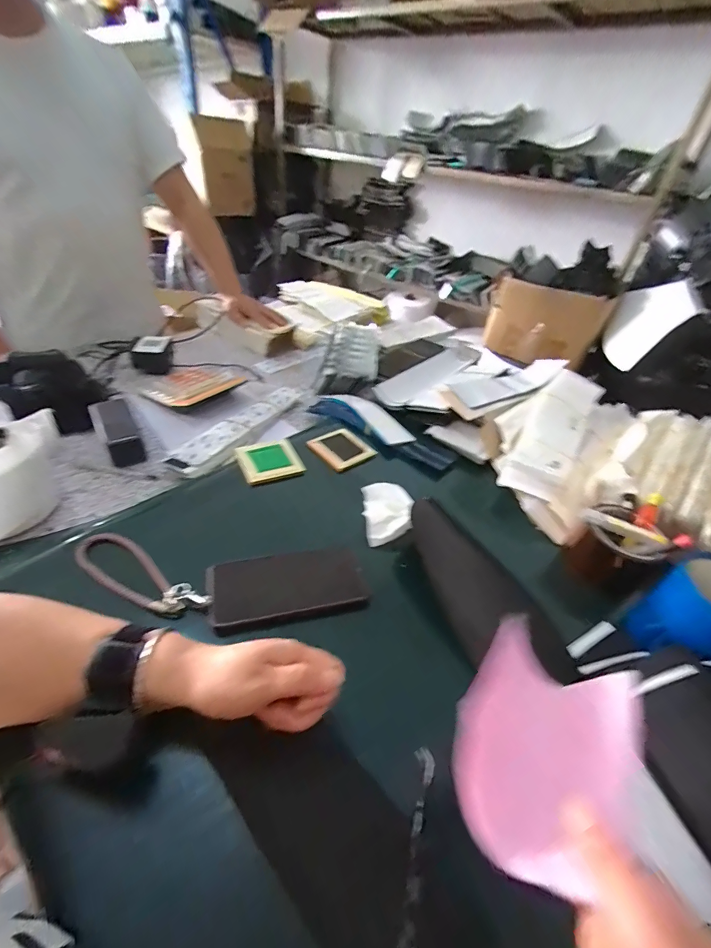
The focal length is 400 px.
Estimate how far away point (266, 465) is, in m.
0.581
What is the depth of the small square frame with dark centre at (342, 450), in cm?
63.8
